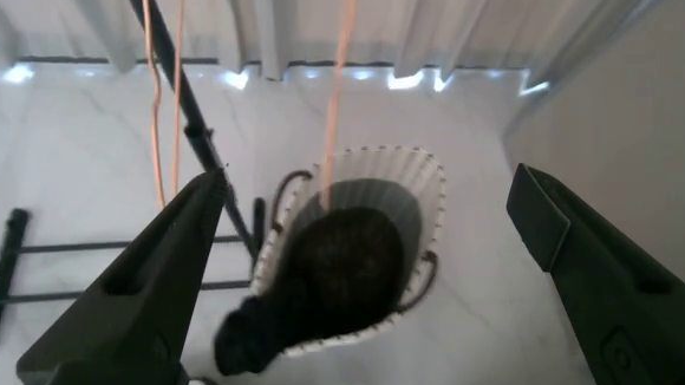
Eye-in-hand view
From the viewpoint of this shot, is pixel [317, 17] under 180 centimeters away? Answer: Yes
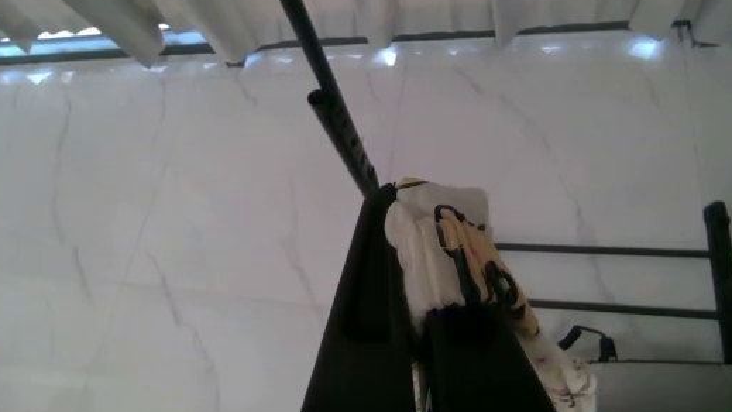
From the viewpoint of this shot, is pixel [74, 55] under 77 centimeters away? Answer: No
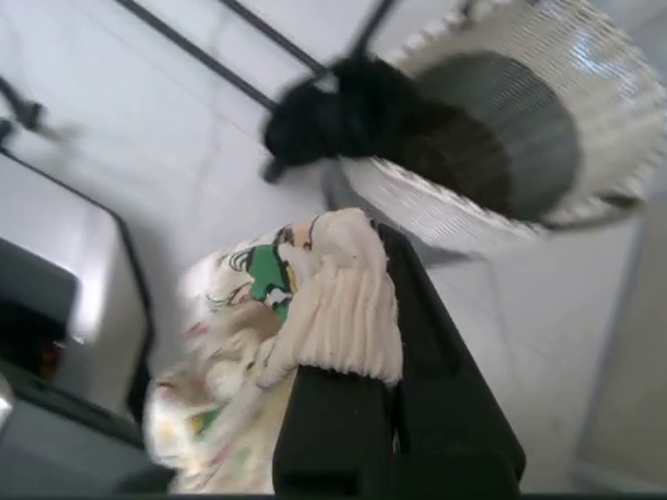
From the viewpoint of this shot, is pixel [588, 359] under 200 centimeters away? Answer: Yes
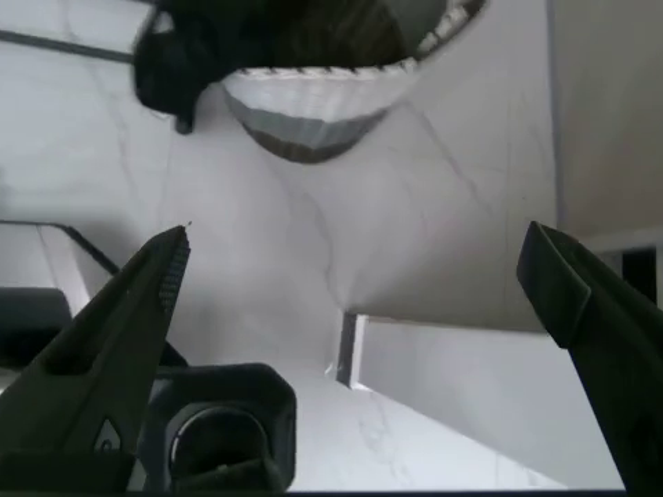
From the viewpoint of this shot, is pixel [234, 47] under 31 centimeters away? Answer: No
